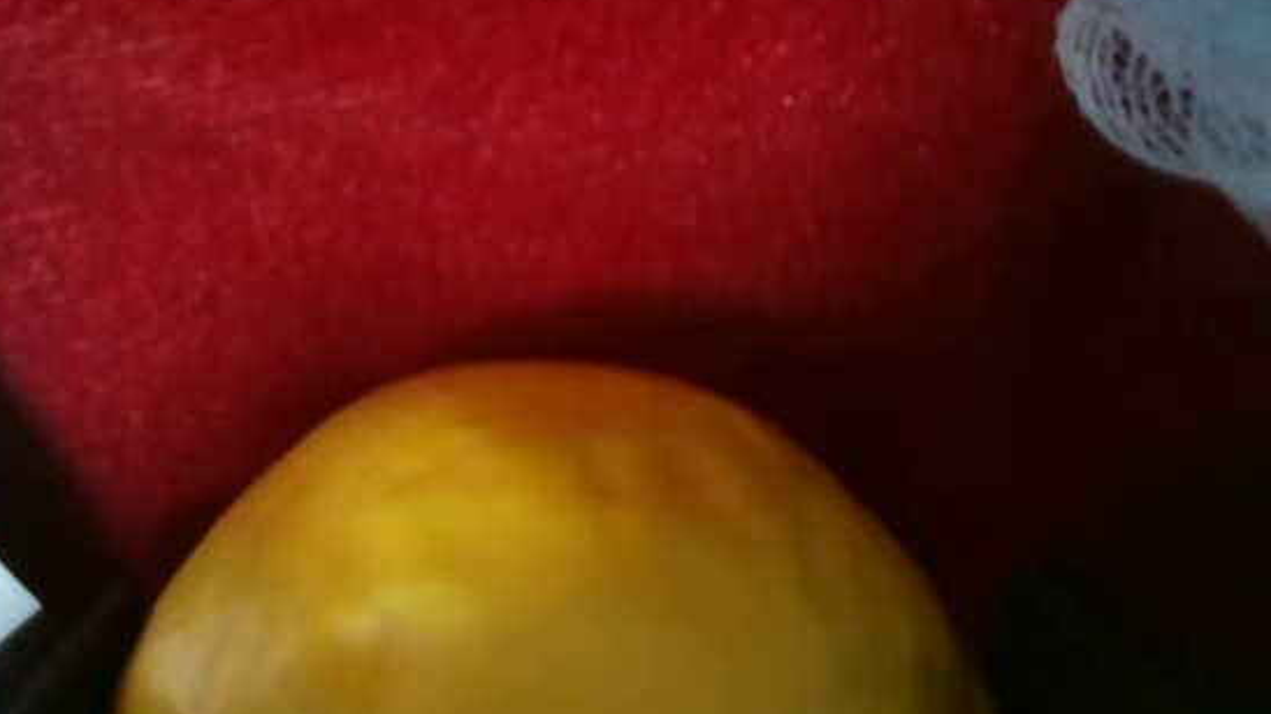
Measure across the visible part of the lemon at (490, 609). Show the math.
Actual span ≈ 5.4 cm
Endpoints: (154, 609), (940, 609)
Span in the image = 940 - 154 = 786 px
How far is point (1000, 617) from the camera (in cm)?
10.9
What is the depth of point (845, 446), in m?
0.126
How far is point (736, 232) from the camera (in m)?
0.116
